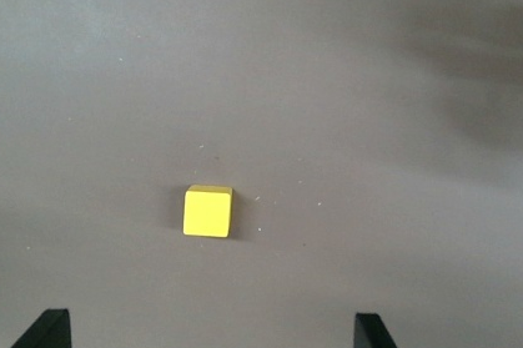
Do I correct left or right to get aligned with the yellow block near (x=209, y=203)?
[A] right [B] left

[B] left

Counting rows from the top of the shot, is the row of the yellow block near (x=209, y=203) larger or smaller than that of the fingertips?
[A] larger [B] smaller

[B] smaller

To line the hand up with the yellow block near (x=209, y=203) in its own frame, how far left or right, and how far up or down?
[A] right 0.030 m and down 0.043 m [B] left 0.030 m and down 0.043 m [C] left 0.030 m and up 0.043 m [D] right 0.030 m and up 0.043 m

[B] left 0.030 m and down 0.043 m

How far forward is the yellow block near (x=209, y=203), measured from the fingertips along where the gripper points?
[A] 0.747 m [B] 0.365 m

[B] 0.365 m

